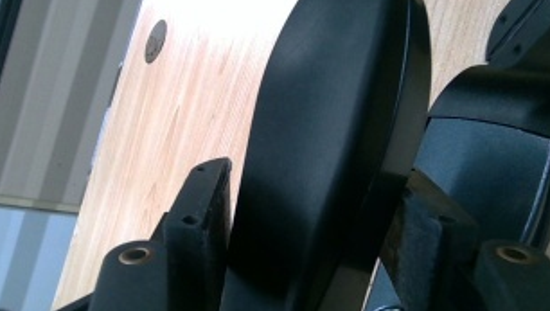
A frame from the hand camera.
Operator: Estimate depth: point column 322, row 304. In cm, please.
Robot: Maybe 7.3 cm.
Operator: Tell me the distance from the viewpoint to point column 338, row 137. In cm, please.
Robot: 6.8 cm from the camera.
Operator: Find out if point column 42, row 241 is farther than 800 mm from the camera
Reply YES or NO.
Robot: YES
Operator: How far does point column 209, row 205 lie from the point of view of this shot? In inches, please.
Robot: It's about 3.1 in away.
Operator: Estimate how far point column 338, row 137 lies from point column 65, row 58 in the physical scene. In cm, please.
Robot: I'd say 141.2 cm.
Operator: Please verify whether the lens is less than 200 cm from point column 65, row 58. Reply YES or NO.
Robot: YES
